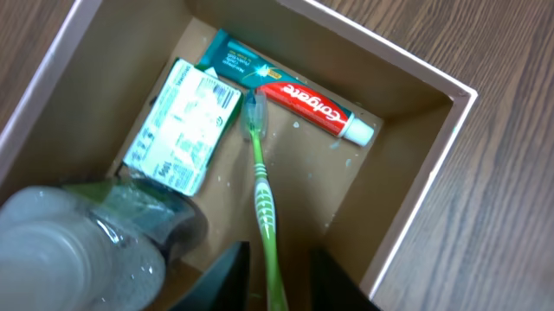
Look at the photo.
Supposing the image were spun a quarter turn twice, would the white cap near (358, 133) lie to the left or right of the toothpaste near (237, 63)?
left
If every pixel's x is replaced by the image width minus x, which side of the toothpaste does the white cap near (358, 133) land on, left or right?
left
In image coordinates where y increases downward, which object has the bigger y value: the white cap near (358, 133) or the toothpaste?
the white cap
